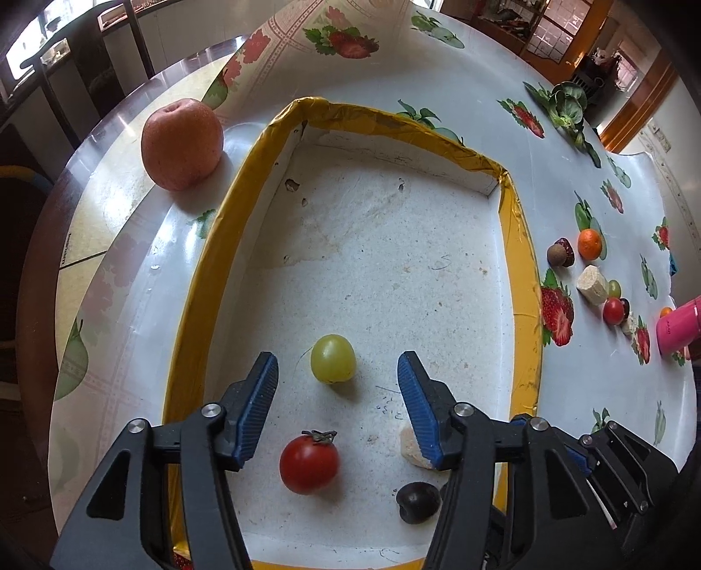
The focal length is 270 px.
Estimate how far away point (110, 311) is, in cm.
13.4
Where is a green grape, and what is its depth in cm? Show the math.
Position in the image: (332, 353)
Opposite edges: (329, 334), (336, 382)
Size in the image = √((336 - 329)² + (382 - 334)²) = 49 px
Physical size ≈ 2.4 cm
Distance from the camera = focal length · physical size / size in the image = 270 · 2.4 / 49 = 13.2 cm
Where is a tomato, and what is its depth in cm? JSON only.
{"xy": [310, 460], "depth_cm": 10.6}
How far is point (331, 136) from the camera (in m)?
0.189
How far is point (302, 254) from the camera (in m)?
0.168
